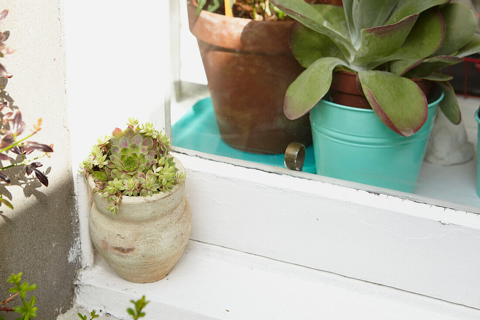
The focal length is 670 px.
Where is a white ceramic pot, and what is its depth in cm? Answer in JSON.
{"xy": [142, 232], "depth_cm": 77.3}
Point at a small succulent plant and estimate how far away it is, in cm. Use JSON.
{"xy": [132, 163], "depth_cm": 77.2}
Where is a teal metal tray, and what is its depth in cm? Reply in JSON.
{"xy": [212, 142], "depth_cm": 90.1}
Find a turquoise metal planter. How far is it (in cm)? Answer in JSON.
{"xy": [368, 146], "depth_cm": 79.7}
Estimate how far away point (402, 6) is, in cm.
76.6
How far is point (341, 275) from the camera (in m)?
0.85
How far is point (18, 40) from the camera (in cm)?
69.4
